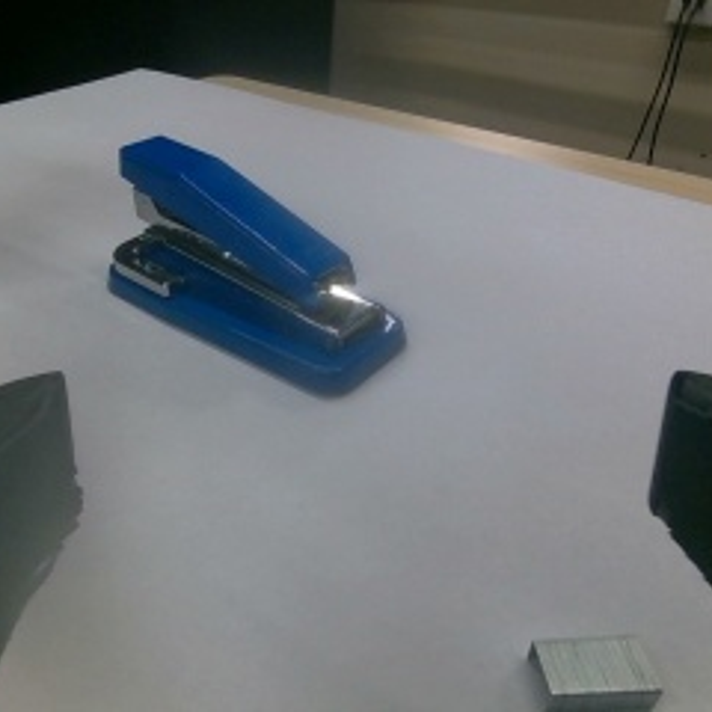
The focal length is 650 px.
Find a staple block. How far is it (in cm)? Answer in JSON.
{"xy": [594, 671], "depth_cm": 13.9}
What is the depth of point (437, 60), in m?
1.53
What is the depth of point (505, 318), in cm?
26.3
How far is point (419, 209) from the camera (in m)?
0.35
